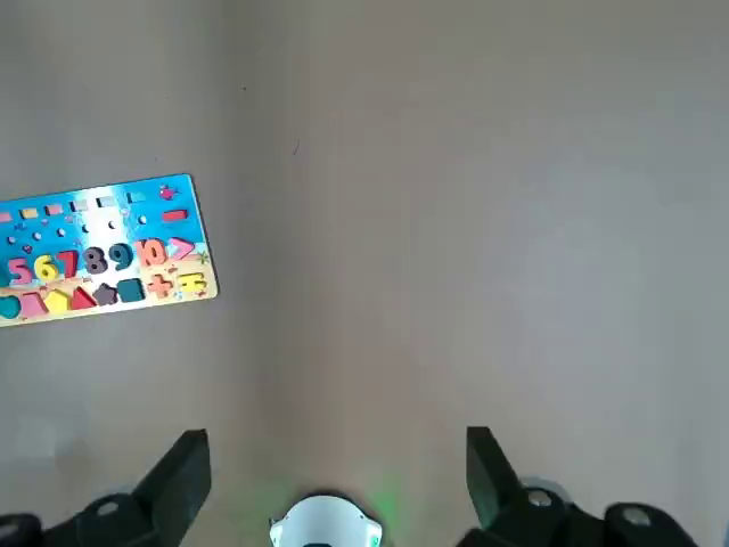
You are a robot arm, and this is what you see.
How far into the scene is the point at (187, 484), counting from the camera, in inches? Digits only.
4.8
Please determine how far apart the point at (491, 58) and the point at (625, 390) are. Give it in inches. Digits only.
20.7
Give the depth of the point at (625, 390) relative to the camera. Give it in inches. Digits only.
26.5
